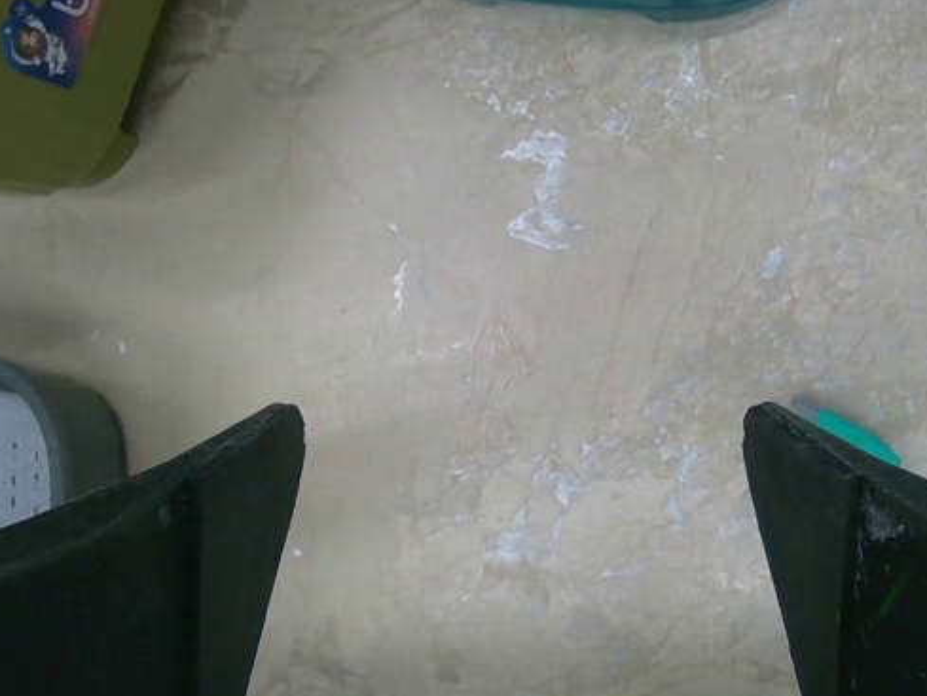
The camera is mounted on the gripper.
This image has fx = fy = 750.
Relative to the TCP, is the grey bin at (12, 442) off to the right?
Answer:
no
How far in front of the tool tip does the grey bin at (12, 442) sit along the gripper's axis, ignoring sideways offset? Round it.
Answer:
about 5 inches
